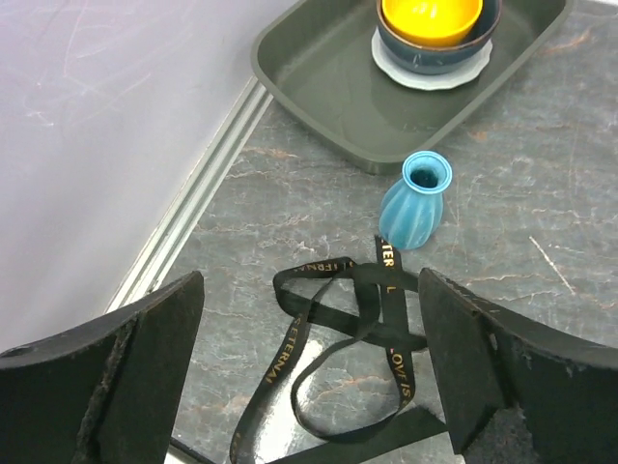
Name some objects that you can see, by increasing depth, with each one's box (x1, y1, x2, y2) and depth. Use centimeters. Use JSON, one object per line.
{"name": "blue vase", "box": [379, 151, 453, 249], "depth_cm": 32.3}
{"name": "black ribbon", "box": [230, 237, 446, 464], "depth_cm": 39.2}
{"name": "dark blue bowl", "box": [377, 0, 502, 75], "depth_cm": 42.8}
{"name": "white plate", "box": [372, 29, 492, 91], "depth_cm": 45.2}
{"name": "gray plastic tray", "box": [251, 0, 574, 174], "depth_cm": 50.7}

